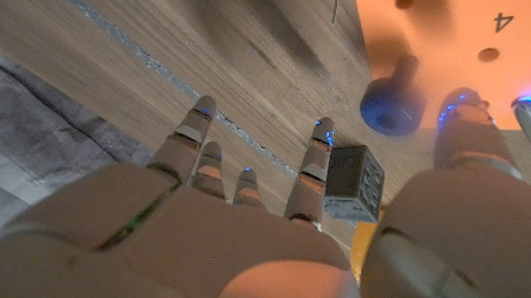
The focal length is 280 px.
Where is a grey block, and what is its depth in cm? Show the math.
Pixel: (356, 176)
Edge pixels: (350, 218), (360, 146)
Size in pixels = sqrt((360 - 350)**2 + (218 - 146)**2) = 73 px
True size ~ 6.7 cm
Distance from the camera = focal length * true size / size in pixels = 280 * 6.7 / 73 = 25.7 cm
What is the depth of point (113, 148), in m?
0.47
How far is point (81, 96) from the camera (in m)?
0.41
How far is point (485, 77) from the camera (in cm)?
15.8
